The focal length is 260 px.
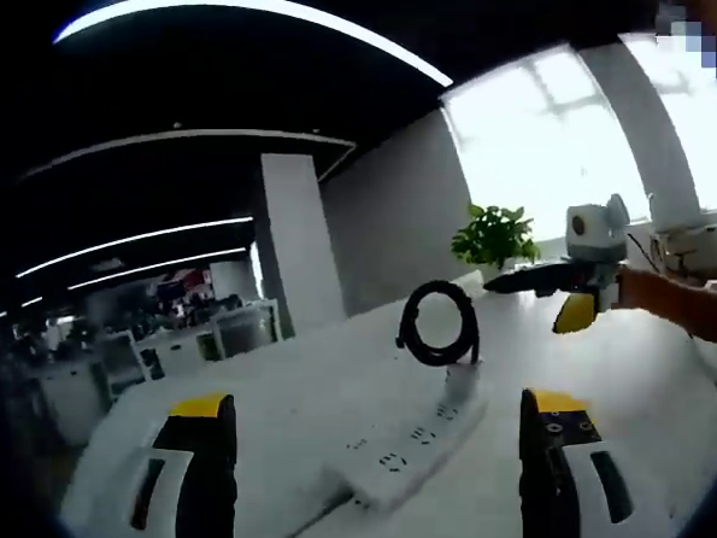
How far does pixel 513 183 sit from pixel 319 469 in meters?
2.280

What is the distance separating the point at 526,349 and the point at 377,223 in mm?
2632

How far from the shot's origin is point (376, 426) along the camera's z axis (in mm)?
273

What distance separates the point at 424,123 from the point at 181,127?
2589 mm

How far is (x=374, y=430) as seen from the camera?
10.46 inches

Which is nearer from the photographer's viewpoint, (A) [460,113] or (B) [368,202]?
(A) [460,113]

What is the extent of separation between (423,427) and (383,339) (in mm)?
384

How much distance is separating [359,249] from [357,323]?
2295 mm

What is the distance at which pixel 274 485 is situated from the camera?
0.598ft

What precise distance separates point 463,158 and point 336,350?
2.135 meters

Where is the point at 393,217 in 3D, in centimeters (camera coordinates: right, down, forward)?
(38.1, -56.4, 274.5)

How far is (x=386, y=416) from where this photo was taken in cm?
29.0

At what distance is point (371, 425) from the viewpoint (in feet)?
0.908

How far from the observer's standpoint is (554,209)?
157.6 cm

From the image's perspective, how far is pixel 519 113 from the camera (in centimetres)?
159.8

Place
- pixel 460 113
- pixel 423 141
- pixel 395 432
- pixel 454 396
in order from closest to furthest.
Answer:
1. pixel 395 432
2. pixel 454 396
3. pixel 460 113
4. pixel 423 141

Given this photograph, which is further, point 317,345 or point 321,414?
point 317,345

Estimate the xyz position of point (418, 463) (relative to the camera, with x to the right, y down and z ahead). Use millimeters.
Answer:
(56, 189, 189)

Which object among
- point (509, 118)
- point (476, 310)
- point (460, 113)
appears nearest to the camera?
point (476, 310)

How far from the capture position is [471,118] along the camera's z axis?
191.3 centimetres

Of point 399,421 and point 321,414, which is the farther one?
point 321,414

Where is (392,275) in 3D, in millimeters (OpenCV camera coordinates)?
(380, 75, 2859)

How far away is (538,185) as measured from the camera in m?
1.638
